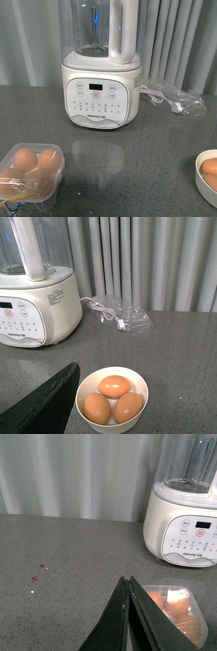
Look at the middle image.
In this wrist-cam shot, is the bowl near <87, 383> on the left or the right side of the fingers?

left

Robot self-check: advance 3 inches in gripper direction; still short of the bowl near <87, 383>?

Yes.

Vertical offset of the bowl near <87, 383> w.r.t. gripper axis, tool frame. [inches] Roughly is fine. Leave out the unit. Count up as positive.

-7

